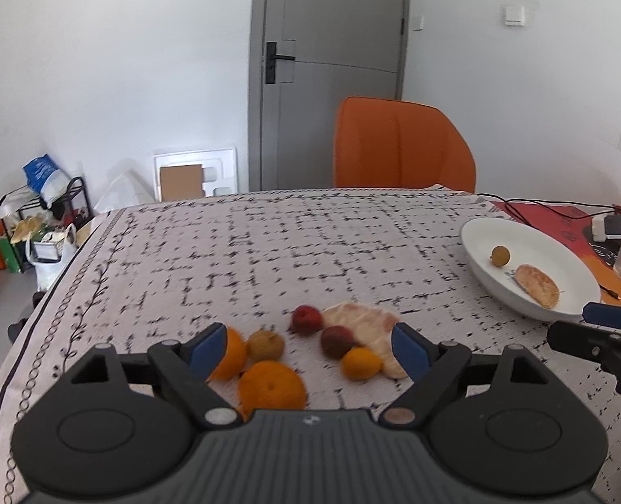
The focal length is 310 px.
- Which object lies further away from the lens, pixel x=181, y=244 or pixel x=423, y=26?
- Pixel x=423, y=26.
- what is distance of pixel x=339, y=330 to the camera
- Around 22.2 cm.
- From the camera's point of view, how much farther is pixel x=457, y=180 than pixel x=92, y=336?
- Around 60.1 cm.
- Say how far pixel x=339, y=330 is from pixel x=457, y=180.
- Around 76.8 cm.
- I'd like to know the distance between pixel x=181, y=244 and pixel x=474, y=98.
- Around 129.6 cm.
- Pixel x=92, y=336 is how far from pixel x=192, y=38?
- Around 159.6 cm.
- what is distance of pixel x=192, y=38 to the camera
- Around 120.5 cm.
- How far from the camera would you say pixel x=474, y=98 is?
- Around 106.1 cm.
